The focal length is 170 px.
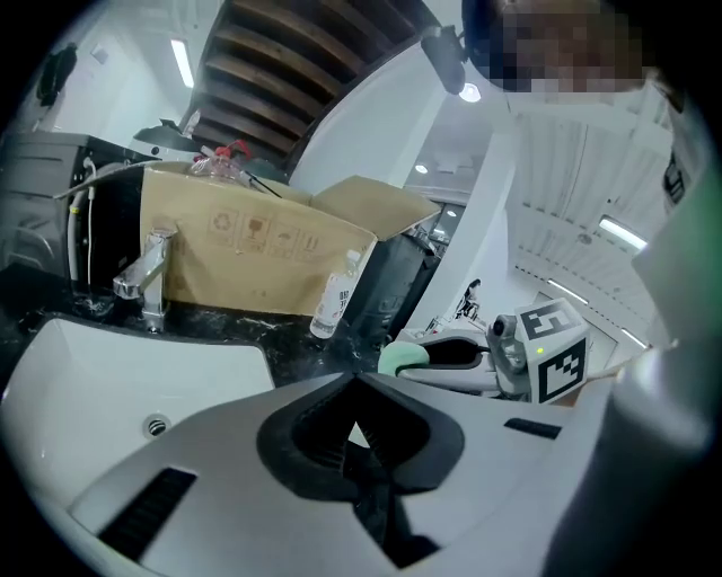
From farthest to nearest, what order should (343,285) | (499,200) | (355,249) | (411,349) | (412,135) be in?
(499,200) > (412,135) > (355,249) > (343,285) > (411,349)

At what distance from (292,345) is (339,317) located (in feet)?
0.412

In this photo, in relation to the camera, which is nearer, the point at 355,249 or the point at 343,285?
the point at 343,285

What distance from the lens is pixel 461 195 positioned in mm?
4735

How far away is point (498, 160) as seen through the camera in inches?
39.29

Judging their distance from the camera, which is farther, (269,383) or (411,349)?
(269,383)

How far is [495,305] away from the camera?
440.0 centimetres

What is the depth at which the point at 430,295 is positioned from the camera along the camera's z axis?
1323mm

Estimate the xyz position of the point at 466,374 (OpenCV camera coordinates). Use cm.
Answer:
(10.3, 8.3, 13.6)

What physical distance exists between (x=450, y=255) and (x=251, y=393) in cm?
143.5

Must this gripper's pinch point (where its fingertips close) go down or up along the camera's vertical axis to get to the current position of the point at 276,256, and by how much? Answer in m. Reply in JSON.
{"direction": "up", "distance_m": 0.121}

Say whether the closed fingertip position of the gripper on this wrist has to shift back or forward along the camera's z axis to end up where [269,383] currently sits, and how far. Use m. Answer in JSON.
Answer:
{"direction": "forward", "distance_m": 0.123}

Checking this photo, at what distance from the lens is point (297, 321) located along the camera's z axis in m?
0.428

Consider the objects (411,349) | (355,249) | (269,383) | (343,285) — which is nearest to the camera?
(411,349)

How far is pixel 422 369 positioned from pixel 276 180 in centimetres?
139.2

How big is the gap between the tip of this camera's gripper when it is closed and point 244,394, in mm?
215

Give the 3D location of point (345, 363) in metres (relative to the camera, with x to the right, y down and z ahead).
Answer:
(-0.029, 0.169, 0.363)

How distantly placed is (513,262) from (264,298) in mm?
5604

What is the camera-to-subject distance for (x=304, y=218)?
0.318 meters

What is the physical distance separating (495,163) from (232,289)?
1.912 m

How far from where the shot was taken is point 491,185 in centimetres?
104.2

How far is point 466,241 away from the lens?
3.823ft

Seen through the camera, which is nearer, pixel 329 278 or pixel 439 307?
pixel 329 278

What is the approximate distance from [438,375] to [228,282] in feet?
1.317

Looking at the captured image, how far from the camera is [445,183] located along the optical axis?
15.599ft

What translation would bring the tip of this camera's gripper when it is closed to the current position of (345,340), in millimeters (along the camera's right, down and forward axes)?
(-43, 91, 341)

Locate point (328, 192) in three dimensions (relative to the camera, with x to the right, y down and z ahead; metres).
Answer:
(-0.146, -0.475, 0.767)
